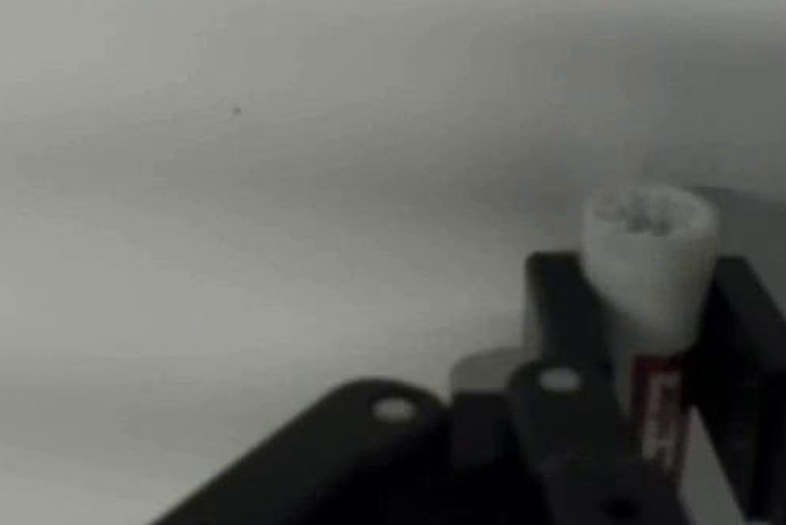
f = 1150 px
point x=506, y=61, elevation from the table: 0.0 centimeters.
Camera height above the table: 16.4 centimeters.
